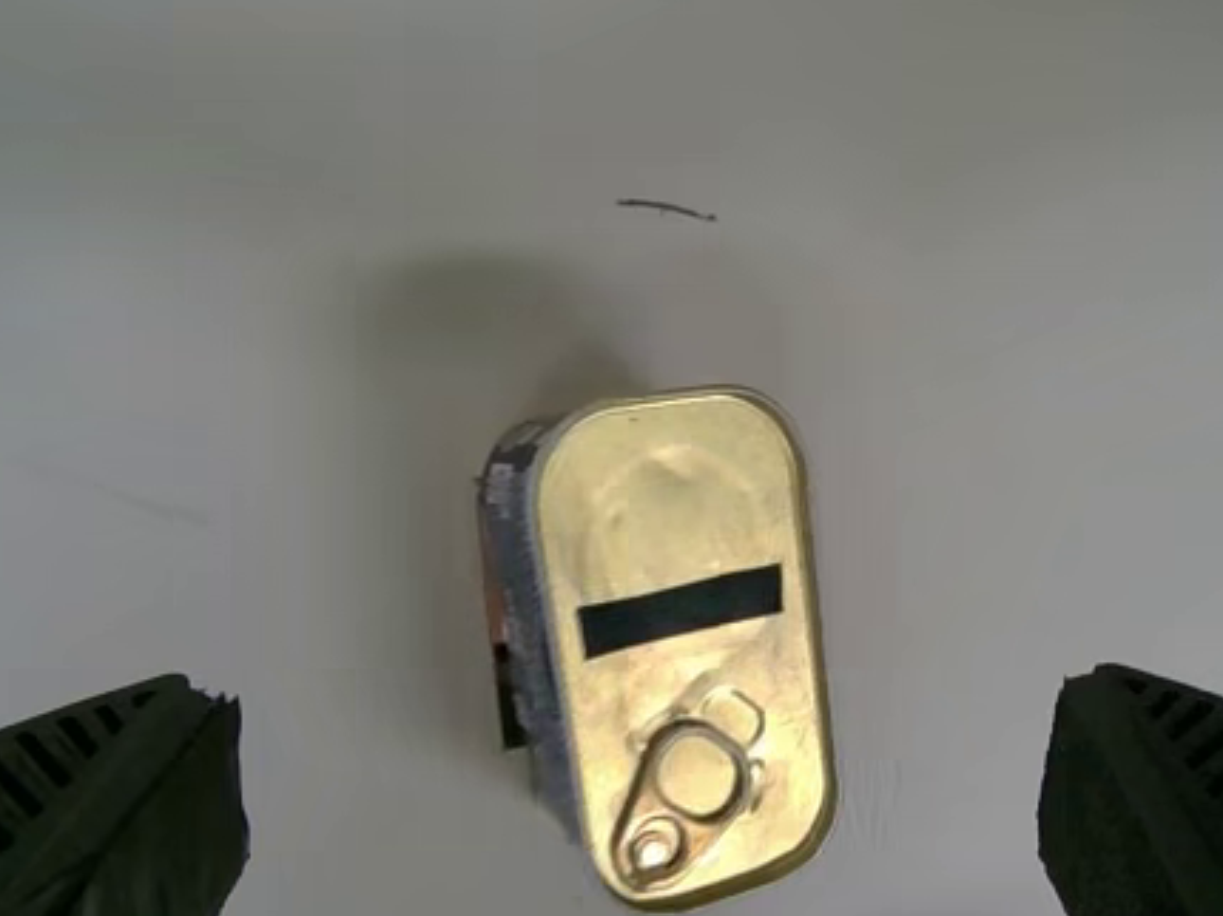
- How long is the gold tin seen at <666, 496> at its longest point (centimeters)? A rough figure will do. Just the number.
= 9
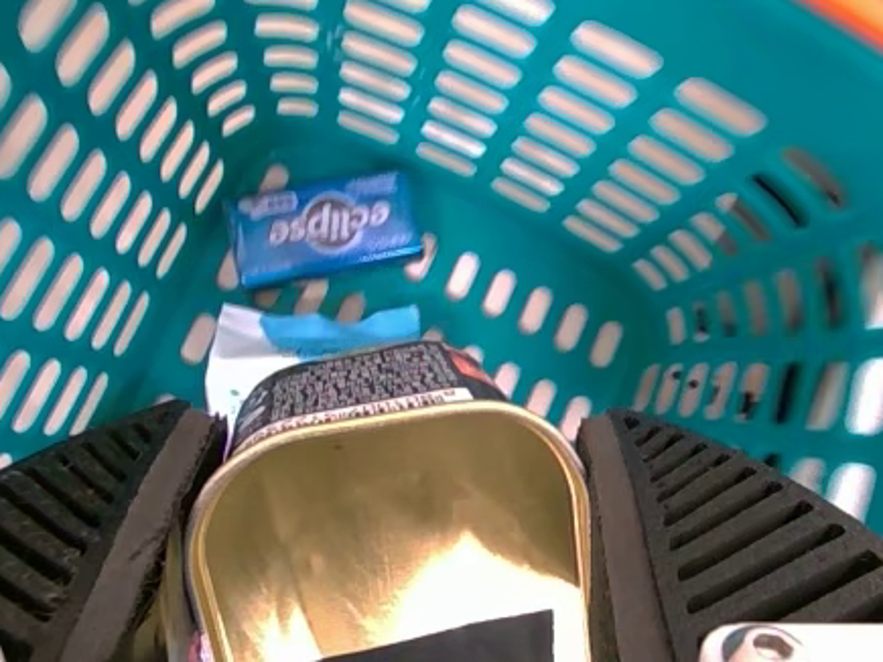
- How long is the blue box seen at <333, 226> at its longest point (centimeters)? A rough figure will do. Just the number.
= 7
